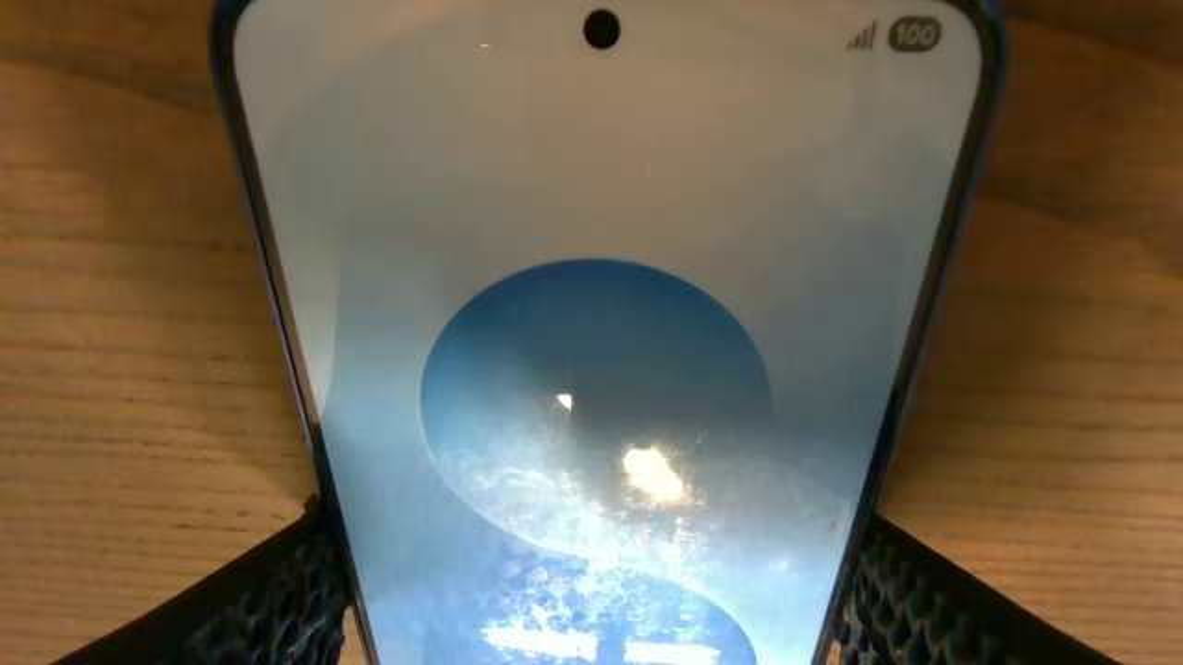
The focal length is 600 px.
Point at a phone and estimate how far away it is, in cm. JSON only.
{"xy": [610, 200], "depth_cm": 6.2}
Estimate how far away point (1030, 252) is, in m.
0.072
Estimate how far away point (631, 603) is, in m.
0.086
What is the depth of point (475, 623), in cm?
8.8
